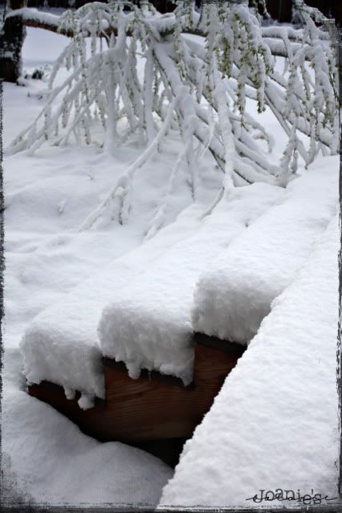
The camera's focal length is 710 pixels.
(1) Estimate the camera's range to the wood plank near 150,400. A rough figure will do.
Solution: roughly 7 feet
(2) Estimate the real-world distance between point 173,299 and the wood plank near 150,400. A rough figure will do.
Solution: roughly 1 foot
(3) Please report the distance between the lens and point 225,314. A rough figure will do.
Solution: roughly 7 feet
(4) Say the depth of point 173,299. A rough figure will do.
Solution: roughly 7 feet
(5) Is the camera more than 8.7 feet away from point 218,285? Yes or no?
Solution: no
(6) Need depth of point 172,327 from the camera. A rough figure will do.
Solution: roughly 7 feet
